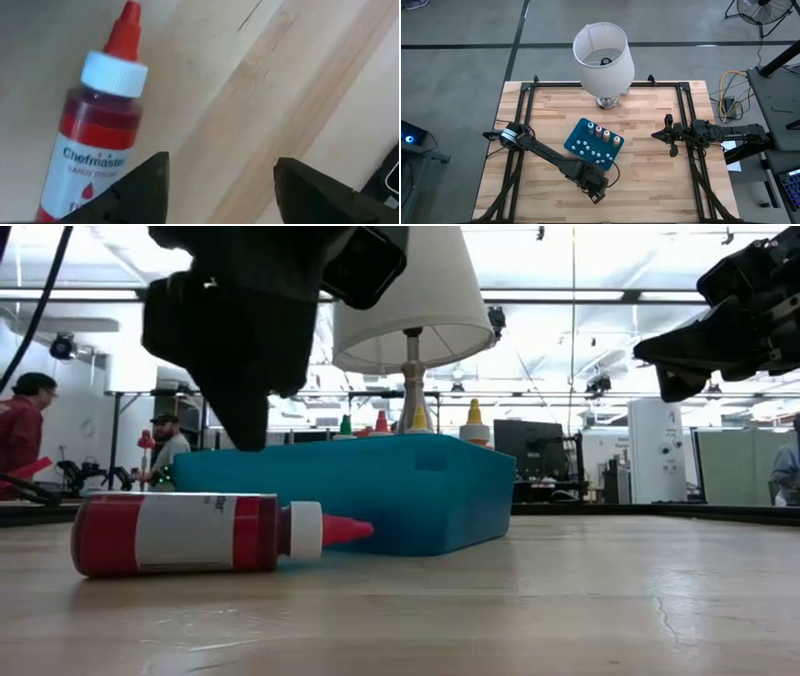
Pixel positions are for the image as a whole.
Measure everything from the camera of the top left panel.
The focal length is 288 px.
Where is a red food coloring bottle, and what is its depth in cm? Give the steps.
Position in the image: (94, 139)
Edges: (65, 105), (139, 125)
Size in the image = √((139 - 65)² + (125 - 105)²) = 77 px
Physical size ≈ 3.3 cm
Distance from the camera = focal length × physical size / size in the image = 288 × 3.3 / 77 = 12.3 cm
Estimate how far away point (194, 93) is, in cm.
16.3
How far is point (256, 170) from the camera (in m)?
0.189
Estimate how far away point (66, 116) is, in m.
0.123
